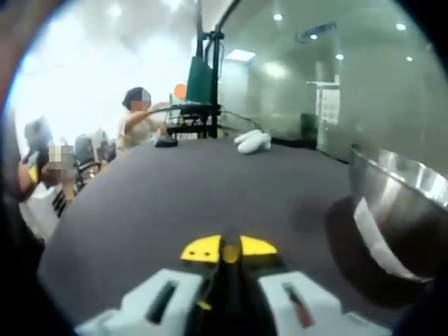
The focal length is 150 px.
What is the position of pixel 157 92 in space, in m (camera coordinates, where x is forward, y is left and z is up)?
(3.322, 2.072, 2.151)

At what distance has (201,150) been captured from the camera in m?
0.448

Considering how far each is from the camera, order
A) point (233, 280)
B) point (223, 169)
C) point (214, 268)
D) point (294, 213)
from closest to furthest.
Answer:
point (214, 268), point (233, 280), point (294, 213), point (223, 169)

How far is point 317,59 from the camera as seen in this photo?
39.8 cm

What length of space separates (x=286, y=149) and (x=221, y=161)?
0.269 meters

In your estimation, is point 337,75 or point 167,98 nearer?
point 337,75

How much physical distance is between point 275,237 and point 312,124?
1.889 ft

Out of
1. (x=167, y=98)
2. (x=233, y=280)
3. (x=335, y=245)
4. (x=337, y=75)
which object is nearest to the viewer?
(x=233, y=280)

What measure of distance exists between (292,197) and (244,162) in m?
0.166

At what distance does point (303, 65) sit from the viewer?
0.481 m

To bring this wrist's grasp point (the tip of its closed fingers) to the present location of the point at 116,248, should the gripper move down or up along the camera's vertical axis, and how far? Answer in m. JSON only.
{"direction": "down", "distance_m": 0.021}

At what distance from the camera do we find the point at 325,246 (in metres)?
0.106

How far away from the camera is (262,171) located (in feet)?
0.944

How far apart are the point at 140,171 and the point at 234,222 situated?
0.799 feet

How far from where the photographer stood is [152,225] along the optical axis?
0.135 m

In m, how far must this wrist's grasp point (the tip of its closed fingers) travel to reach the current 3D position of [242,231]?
0.011

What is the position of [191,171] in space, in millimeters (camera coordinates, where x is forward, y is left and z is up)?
(285, 78, -3)

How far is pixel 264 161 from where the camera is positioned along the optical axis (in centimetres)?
35.2

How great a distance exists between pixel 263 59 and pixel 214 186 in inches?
36.63

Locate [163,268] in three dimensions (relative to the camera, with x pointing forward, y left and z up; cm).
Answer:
(8.8, 5.4, -7.8)

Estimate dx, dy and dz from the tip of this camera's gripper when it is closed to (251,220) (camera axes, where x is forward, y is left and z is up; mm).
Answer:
(25, -11, 0)

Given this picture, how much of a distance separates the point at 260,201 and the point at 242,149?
242mm

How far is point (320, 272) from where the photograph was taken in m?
0.082

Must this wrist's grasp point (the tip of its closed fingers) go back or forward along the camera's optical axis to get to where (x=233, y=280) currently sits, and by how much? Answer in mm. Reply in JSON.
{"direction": "back", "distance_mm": 45}

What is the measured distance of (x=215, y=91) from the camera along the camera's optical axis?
0.765m

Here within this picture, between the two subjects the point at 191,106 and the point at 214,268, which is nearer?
the point at 214,268

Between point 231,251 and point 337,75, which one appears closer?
point 231,251
